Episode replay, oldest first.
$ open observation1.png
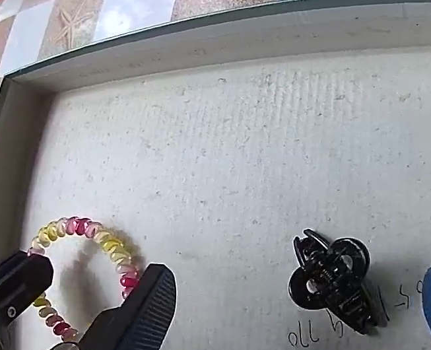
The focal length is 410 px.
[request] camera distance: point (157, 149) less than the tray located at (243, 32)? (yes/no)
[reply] No.
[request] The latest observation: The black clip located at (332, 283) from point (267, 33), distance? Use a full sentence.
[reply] Measured in 3D, the distance from the black clip located at (332, 283) to point (267, 33) is 10.5 cm.
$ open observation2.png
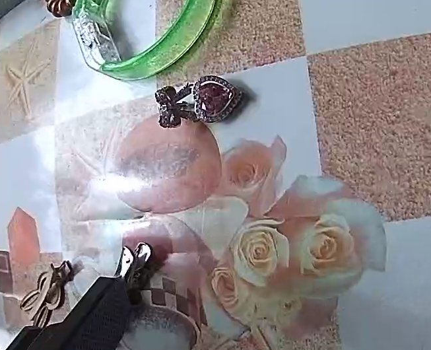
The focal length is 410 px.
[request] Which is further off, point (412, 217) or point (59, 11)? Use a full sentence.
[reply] Of point (412, 217) and point (59, 11), the one sitting further away is point (59, 11).
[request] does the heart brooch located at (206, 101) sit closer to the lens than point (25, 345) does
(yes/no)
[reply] No.
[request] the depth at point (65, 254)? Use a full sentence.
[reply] From where the picture was taken, point (65, 254) is about 19.2 cm away.
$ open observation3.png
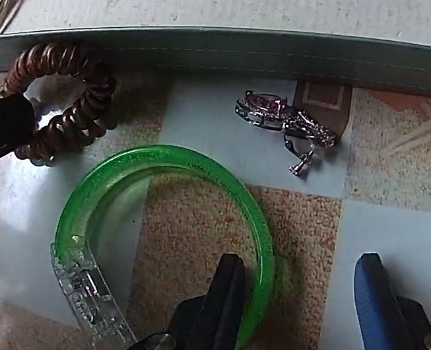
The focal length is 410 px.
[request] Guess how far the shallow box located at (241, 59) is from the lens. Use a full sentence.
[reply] Along the camera's viewing axis, the shallow box located at (241, 59) is 12.4 cm out.
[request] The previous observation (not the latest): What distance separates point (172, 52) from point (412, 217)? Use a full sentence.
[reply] The distance separating point (172, 52) and point (412, 217) is roughly 11.2 cm.
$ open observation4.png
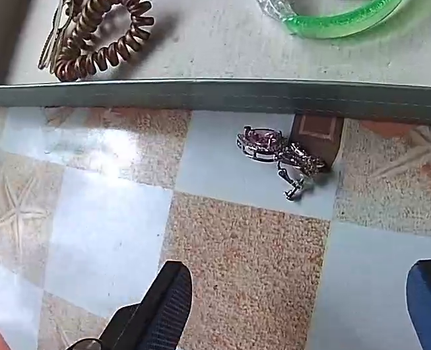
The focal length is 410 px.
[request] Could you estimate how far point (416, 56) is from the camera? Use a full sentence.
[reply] Point (416, 56) lies at roughly 13.7 cm from the camera.
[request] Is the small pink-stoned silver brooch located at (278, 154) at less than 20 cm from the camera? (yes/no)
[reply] Yes.
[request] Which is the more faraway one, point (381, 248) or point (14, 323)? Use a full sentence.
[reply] Ranking point (381, 248) and point (14, 323) by depth, the farther comes out as point (14, 323).
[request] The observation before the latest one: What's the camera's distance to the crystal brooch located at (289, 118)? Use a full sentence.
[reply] The estimated depth of the crystal brooch located at (289, 118) from the camera is 12.4 cm.
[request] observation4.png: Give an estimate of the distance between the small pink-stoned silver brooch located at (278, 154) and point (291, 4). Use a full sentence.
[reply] In the real scene, the small pink-stoned silver brooch located at (278, 154) and point (291, 4) are separated by 6.8 cm, point to point.
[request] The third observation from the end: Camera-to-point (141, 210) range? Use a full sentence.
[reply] Point (141, 210) has a depth from the camera of 17.1 cm.
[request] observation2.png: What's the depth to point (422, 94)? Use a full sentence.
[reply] The range from the camera to point (422, 94) is 12.3 cm.
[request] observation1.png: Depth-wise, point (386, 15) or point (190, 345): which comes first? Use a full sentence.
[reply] Of point (386, 15) and point (190, 345), the lower depth value goes to point (386, 15).
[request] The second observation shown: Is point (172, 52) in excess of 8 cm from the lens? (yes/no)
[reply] Yes.
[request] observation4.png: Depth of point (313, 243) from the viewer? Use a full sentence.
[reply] Measured from the camera, point (313, 243) is 14.4 cm away.
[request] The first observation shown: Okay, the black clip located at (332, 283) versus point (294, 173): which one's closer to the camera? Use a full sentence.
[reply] Between the black clip located at (332, 283) and point (294, 173), the lens is nearest to the black clip located at (332, 283).
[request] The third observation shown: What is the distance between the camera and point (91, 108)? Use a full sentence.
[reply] Point (91, 108) appears at a camera distance of 14.1 cm.
